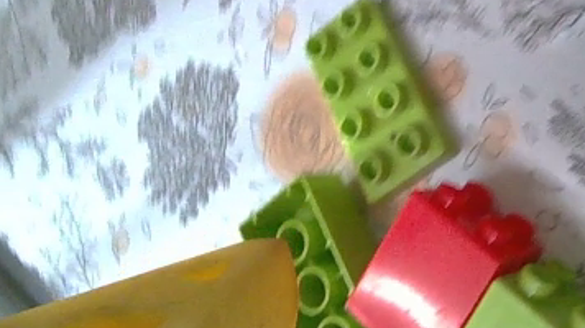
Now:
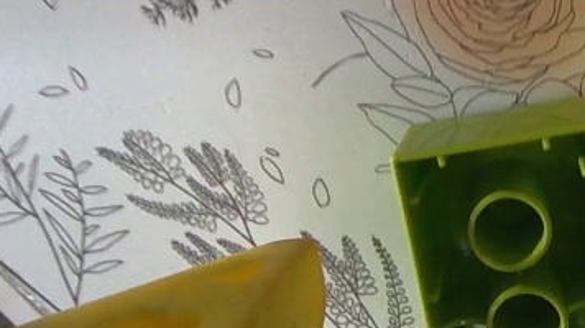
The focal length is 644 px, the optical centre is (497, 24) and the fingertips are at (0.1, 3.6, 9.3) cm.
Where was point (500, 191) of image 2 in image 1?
[283, 223]
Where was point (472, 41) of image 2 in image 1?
[299, 169]
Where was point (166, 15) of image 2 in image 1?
[188, 218]
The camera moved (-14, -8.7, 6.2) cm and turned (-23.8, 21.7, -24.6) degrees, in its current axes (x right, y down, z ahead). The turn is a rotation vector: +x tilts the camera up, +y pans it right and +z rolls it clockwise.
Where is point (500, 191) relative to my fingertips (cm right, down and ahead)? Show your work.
Same point in image 1: (283, 223)
Lens distortion: small
Corrected for the turn = (283, 223) rotated by (23.8, -21.7, 24.6) degrees = (-58, -226)
Disparity in x = -58 - 500 = -558 px
Pixels from centre = -58 - 497 = -555 px
Depth = (focal length × move right - pixels from centre × move ahead) / disparity = (644 × (-14) - (-555) × 6.2) / (-558) = (-9016 - (-3441)) / (-558) = -5575 / (-558) = 10.0 cm
Right of the camera = (x - centre x) × depth / focal length = (500 - 497) × 10.0 / 644 = 0.0 cm
Down from the camera = (y - centre y) × depth / focal length = (191 - 24) × 10.0 / 644 = 2.6 cm
From the fingertips = (right, down, depth) - fingertips = (0.0, 2.6, 10.0) - (0.1, 3.6, 9.3) = (-0.1, -1.0, 0.7) cm
Would closing now pinch that exact spot? maybe
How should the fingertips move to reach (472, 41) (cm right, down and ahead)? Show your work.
Same point in image 1: (299, 169)
Lens distortion: small
Corrected for the turn = (299, 169) rotated by (23.8, -21.7, 24.6) degrees = (-19, -281)
Disparity in x = -19 - 472 = -491 px
Pixels from centre = -19 - 497 = -516 px
Depth = (focal length × move right - pixels from centre × move ahead) / disparity = (644 × (-14) - (-516) × 6.2) / (-491) = (-9016 - (-3199.2)) / (-491) = -5816.8 / (-491) = 11.8 cm
Right of the camera = (x - centre x) × depth / focal length = (472 - 497) × 11.8 / 644 = -0.5 cm
Down from the camera = (y - centre y) × depth / focal length = (41 - 24) × 11.8 / 644 = 0.3 cm
From the fingertips = (right, down, depth) - fingertips = (-0.5, 0.3, 11.8) - (0.1, 3.6, 9.3) = (-0.6, -3.3, 2.5) cm
Would closing now pinch that exact spot? no
